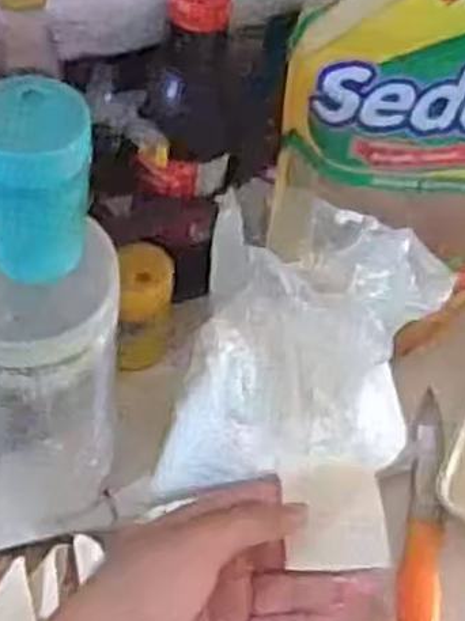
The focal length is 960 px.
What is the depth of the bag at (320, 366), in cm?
57.7
